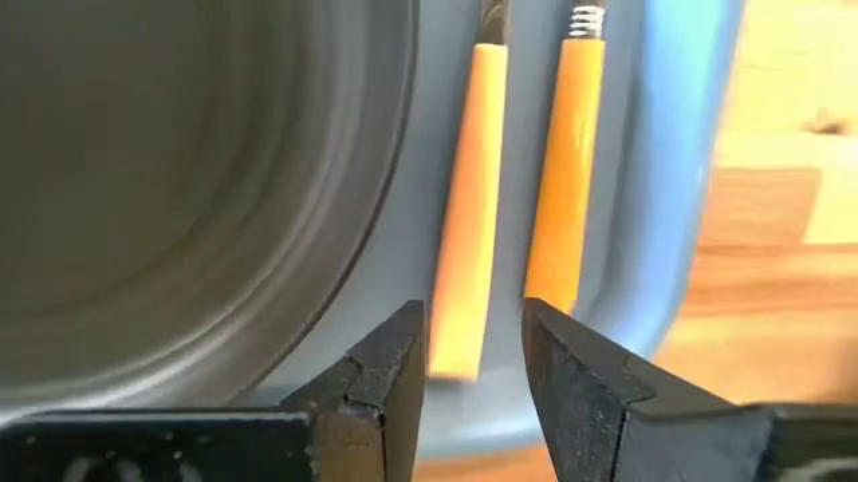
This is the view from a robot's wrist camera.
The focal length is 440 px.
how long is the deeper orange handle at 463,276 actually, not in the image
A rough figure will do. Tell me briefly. My estimate is 0.11 meters.
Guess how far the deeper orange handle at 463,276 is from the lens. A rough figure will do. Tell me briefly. It's 0.14 meters away.
